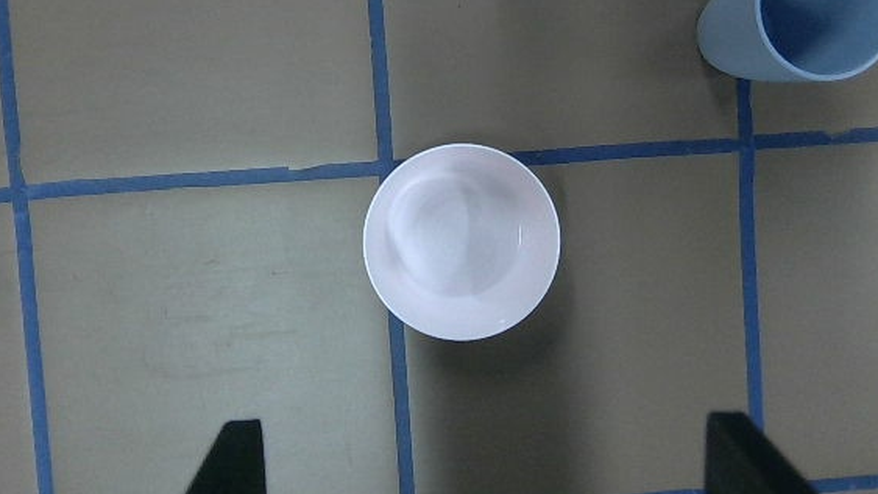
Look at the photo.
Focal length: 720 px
Q1. how far is the cup located at x=813, y=13 in front of gripper along the direction its pointing
Roughly is fine.
A1. around 29 cm

Q2. I'm trying to aim at the cup located at x=813, y=13 — tell me the sideways and up/down shift. Roughly is fine.
A2. right 22 cm, then up 12 cm

